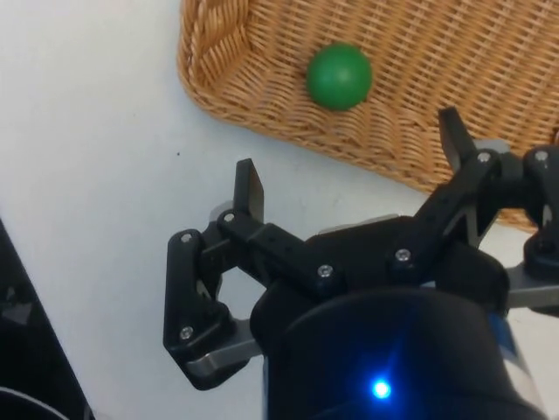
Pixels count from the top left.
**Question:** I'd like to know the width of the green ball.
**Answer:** Best guess: 4.3 centimeters.

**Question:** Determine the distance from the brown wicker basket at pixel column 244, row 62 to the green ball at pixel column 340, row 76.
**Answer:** The distance is about 7.3 centimeters.

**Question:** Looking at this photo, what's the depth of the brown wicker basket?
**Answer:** Somewhere near 37.6 centimeters.

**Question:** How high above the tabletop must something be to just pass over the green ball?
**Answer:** Its top is 4.6 centimeters up.

